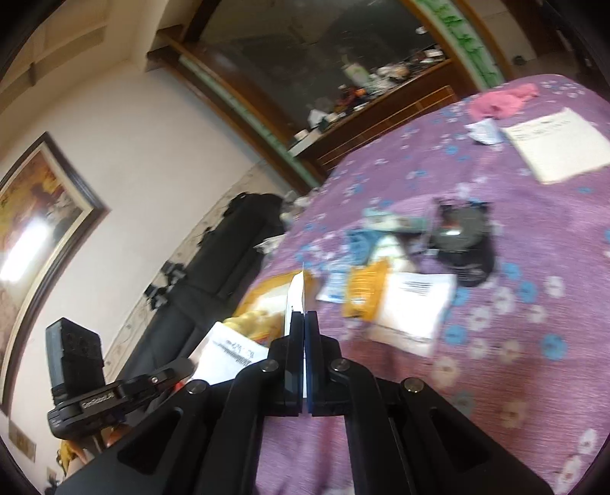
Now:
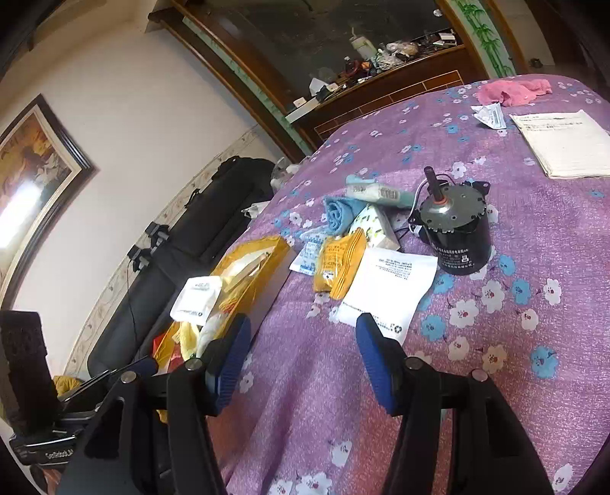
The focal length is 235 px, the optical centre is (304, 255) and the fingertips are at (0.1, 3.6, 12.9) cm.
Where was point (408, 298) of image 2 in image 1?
[432, 313]
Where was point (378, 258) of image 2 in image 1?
[402, 281]
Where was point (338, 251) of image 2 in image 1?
[367, 279]
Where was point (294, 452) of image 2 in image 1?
[344, 463]
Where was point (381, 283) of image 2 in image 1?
[407, 303]
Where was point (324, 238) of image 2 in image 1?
[350, 268]
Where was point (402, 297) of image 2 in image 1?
[426, 313]
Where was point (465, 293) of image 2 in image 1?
[479, 302]
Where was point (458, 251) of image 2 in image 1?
[471, 266]
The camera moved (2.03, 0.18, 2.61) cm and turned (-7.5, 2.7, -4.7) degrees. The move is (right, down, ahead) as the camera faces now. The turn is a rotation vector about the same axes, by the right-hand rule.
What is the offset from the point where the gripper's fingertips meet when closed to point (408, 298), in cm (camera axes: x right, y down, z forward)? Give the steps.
In image 1: (432, 313)
Lens distortion: too large to triangulate
Depth by eye ≈ 16.2 cm
Right of the camera ≈ 7.8 cm
Down from the camera ≈ 3.2 cm
Offset = (right, down, depth) - fingertips = (7.8, 3.2, 16.2) - (0.1, 3.6, 12.9) = (7.7, -0.4, 3.3) cm
Is that point where the fingertips would close? no
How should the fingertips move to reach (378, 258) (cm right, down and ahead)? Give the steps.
In image 1: (402, 281)
Lens distortion: small
Corrected for the turn = (402, 281) rotated by (7.5, -2.7, 4.7) degrees = (387, 257)
Shift in x = 387 - 378 = 9 px, too small to triangulate
Depth by eye ≈ 19.4 cm
Right of the camera ≈ 6.4 cm
Down from the camera ≈ 0.2 cm
Offset = (right, down, depth) - fingertips = (6.4, 0.2, 19.4) - (0.1, 3.6, 12.9) = (6.3, -3.4, 6.5) cm
Is that point where the fingertips would close? no
